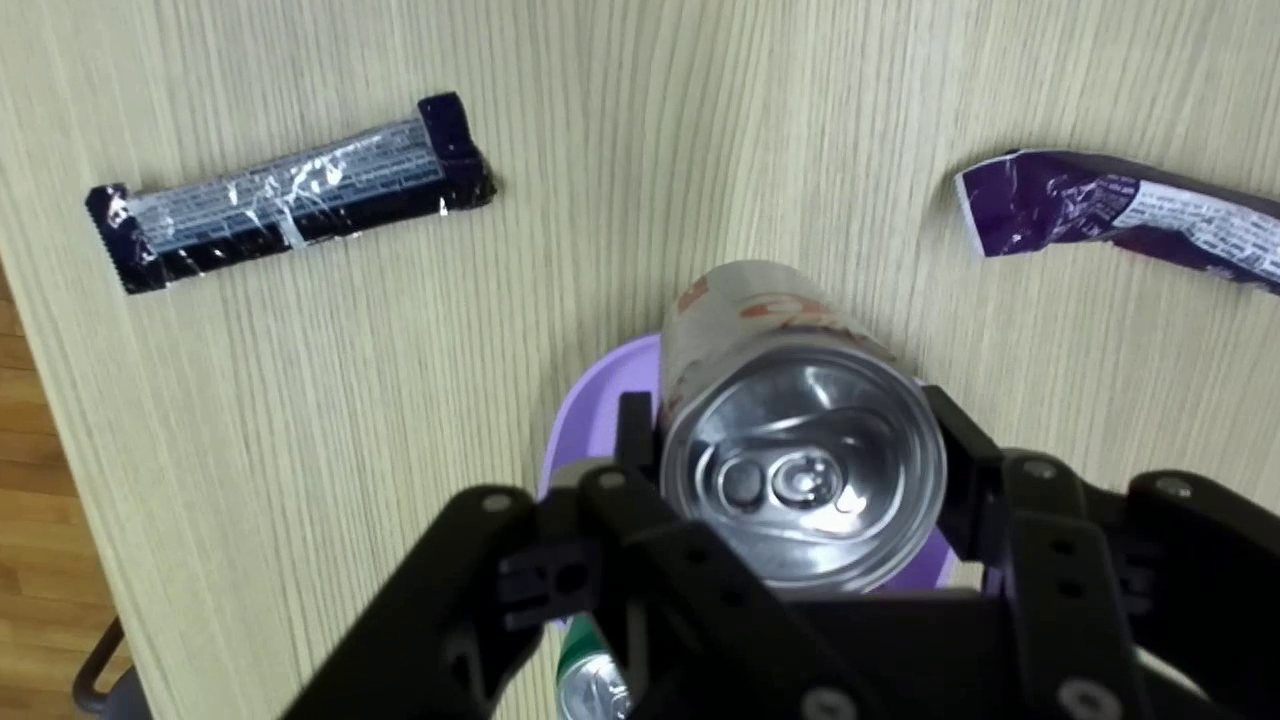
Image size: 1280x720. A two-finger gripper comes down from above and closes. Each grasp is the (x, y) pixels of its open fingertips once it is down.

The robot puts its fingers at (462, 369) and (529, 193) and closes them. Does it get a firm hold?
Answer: No

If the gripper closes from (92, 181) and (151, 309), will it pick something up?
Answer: No

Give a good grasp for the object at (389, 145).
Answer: [[273, 129], [329, 264]]

